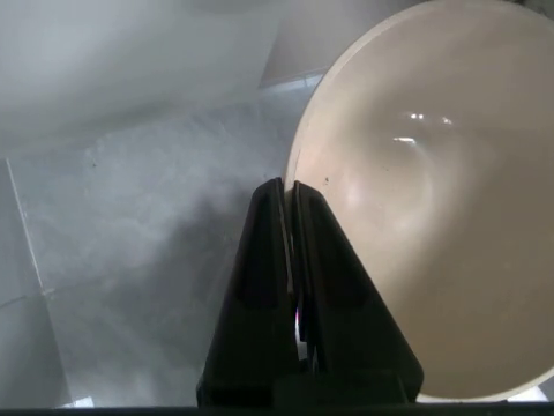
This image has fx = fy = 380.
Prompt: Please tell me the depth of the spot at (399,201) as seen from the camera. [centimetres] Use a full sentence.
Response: From the viewpoint of this photo, the spot at (399,201) is 17.8 centimetres away.

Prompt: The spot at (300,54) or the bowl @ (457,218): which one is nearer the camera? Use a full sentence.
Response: Between the spot at (300,54) and the bowl @ (457,218), the one that comes first in depth is the bowl @ (457,218).

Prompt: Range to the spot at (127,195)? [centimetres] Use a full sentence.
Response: From the lens, the spot at (127,195) is about 66.1 centimetres away.

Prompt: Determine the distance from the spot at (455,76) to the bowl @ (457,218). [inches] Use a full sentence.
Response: Taking depth into account, the spot at (455,76) and the bowl @ (457,218) are 2.5 inches apart.

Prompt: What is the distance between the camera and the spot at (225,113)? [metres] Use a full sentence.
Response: In this image, the depth of the spot at (225,113) is roughly 0.681 metres.

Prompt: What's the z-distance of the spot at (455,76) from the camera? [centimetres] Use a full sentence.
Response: The camera sees the spot at (455,76) at a depth of 15.5 centimetres.

